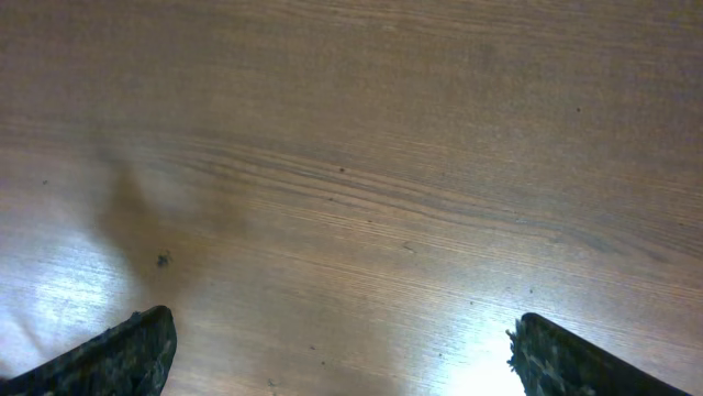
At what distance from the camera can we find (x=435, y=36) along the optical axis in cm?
33.0

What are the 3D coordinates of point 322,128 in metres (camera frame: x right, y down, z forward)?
(-0.026, -0.068, 0.356)

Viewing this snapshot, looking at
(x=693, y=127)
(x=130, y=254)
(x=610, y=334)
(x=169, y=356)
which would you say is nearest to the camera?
(x=169, y=356)

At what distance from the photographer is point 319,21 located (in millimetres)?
344

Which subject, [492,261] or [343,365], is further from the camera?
[343,365]

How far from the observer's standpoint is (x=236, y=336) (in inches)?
15.73

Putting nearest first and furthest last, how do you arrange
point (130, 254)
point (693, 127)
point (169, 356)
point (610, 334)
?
point (169, 356) < point (693, 127) < point (610, 334) < point (130, 254)

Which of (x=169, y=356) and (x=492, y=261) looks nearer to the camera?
(x=169, y=356)

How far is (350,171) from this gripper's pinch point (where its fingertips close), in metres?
0.269

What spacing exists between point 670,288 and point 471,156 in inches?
8.66

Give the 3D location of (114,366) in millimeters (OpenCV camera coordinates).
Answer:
(-47, 34, 70)

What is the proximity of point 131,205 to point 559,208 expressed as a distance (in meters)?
0.448

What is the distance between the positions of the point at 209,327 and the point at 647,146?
1.561ft

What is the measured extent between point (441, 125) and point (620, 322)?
0.255 metres

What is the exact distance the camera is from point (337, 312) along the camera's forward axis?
37.8 centimetres

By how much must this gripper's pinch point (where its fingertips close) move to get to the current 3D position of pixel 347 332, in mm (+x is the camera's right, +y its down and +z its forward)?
(-1, 110, 285)

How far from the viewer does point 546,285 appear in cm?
34.4

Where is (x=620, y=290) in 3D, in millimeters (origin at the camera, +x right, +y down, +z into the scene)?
(258, 89, 335)

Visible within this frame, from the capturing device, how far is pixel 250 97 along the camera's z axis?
0.363 m

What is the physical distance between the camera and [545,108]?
1.064 ft

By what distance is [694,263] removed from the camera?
0.323m

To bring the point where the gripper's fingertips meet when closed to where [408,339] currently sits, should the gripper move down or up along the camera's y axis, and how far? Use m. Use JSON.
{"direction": "down", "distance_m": 0.114}

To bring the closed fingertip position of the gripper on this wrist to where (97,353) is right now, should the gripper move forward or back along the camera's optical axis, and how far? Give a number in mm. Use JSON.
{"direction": "back", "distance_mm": 28}

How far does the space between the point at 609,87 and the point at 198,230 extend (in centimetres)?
42.6

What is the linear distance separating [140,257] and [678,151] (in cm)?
55.0

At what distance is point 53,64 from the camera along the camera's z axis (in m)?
0.391
